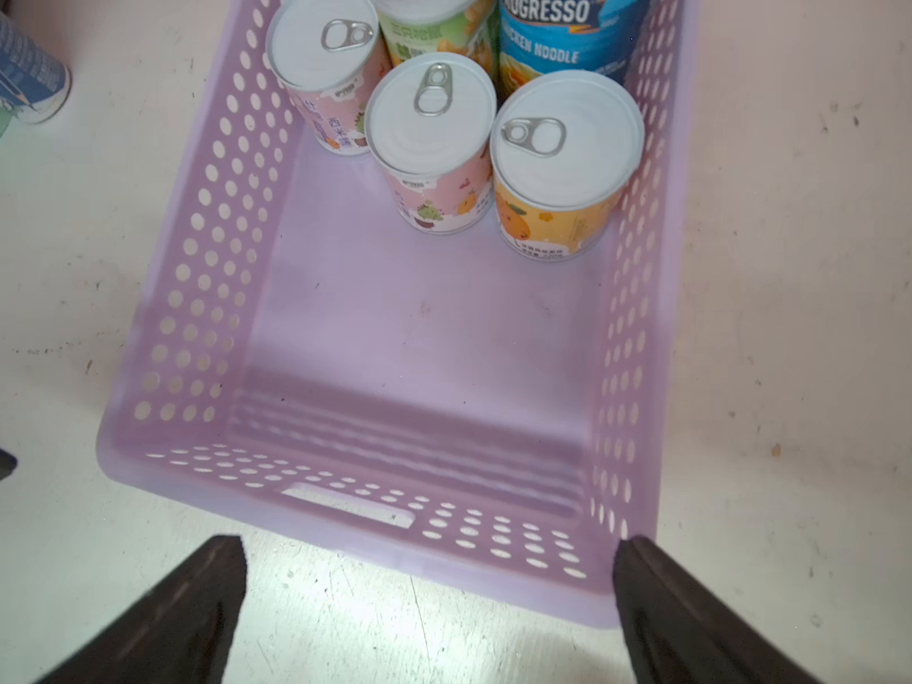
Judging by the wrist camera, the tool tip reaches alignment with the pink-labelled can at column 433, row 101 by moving up.
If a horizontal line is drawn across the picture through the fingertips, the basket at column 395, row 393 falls above it.
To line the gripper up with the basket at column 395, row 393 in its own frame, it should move 3.0 cm left and 5.3 cm down.
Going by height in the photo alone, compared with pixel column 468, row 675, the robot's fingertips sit higher.
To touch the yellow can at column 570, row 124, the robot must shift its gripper 6.8 cm right, 9.3 cm up and 16.8 cm forward.
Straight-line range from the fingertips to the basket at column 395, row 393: 16.1 cm.
